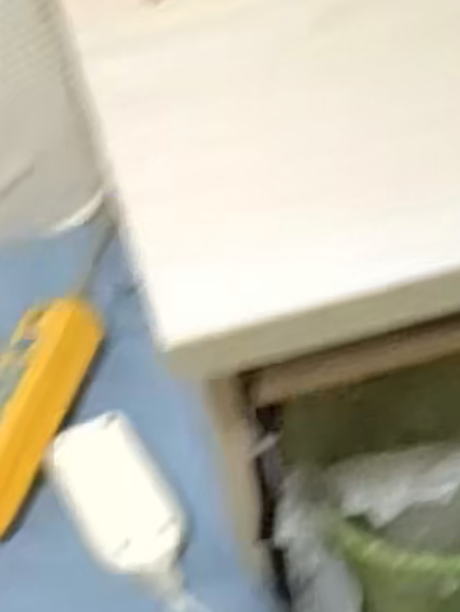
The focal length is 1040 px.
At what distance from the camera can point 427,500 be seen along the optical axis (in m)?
0.96

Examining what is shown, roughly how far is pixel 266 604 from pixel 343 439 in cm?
46.0

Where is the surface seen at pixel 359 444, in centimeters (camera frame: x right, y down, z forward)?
(13.3, 14.2, 105.1)

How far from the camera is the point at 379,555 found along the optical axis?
80.1 cm

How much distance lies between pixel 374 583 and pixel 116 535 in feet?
0.90

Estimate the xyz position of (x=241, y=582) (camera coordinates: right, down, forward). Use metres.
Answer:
(0.006, 0.164, 0.601)

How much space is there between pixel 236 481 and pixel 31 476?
152 mm

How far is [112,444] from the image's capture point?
0.66 m

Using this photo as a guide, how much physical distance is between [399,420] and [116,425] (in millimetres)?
448

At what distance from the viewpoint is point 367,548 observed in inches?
31.66

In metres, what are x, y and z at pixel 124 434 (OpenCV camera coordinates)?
(-0.067, 0.083, 0.662)

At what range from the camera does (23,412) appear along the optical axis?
0.64 m

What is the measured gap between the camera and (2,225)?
72.1 centimetres

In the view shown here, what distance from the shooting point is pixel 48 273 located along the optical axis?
2.344 feet

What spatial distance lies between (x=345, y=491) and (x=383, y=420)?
85 millimetres

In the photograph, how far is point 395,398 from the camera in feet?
3.38

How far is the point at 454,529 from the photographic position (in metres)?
0.98
